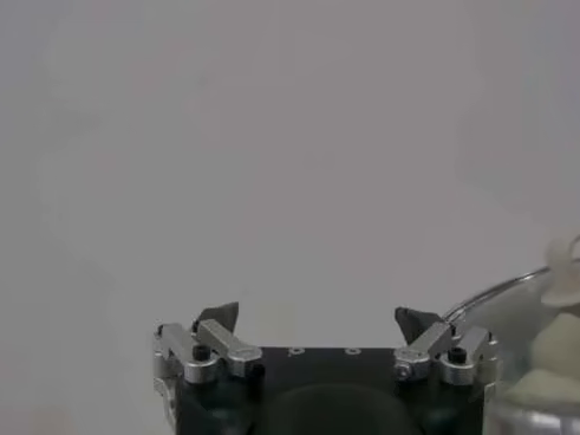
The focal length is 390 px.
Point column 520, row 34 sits 0.625 meters from the camera.
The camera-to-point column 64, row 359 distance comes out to 0.543 meters.
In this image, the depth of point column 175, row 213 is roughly 0.568 meters.
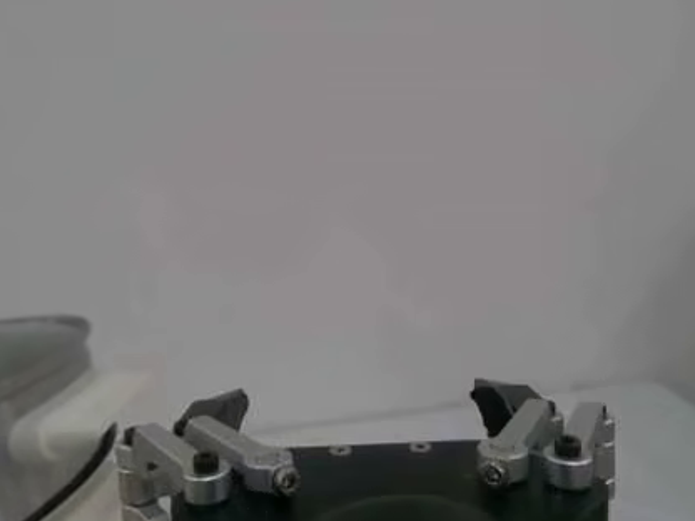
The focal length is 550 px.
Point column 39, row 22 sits 0.596 meters from the camera.
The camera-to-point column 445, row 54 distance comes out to 0.620 meters.
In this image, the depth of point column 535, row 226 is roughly 0.659 meters.
